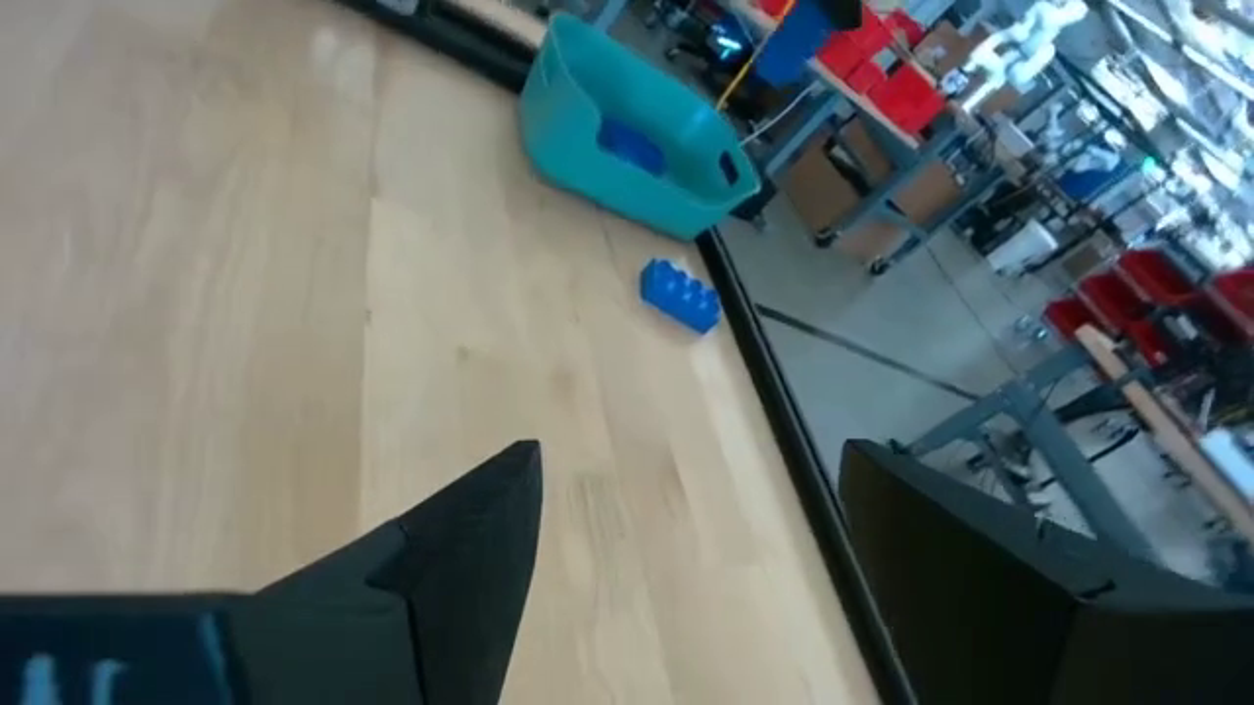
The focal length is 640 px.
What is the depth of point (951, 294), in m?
4.824
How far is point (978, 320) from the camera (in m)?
4.452
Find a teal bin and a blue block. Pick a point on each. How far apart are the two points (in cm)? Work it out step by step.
Teal bin: pixel (686, 206), depth ≈ 52.1 cm
Blue block: pixel (680, 296), depth ≈ 46.8 cm
Difference across the image ≈ 8.0 cm
Depth difference = 52.1 − 46.8 = 5.3 cm
Distance = √(difference across the image² + depth difference²) = √(8.0² + 5.3²) = 9.6 cm
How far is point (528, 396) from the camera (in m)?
0.337
